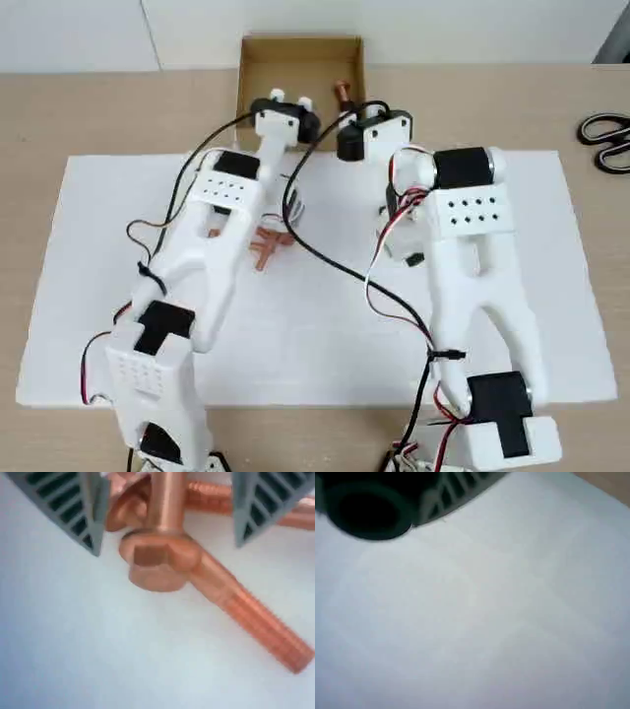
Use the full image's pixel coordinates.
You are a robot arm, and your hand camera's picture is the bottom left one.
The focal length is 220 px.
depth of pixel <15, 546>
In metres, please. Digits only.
0.156
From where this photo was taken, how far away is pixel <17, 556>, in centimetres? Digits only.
15.8
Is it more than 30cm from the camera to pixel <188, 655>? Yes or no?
No.
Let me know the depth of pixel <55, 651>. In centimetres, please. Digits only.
16.9
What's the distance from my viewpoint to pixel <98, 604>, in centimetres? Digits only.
15.7
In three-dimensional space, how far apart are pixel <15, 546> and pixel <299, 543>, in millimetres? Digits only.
187
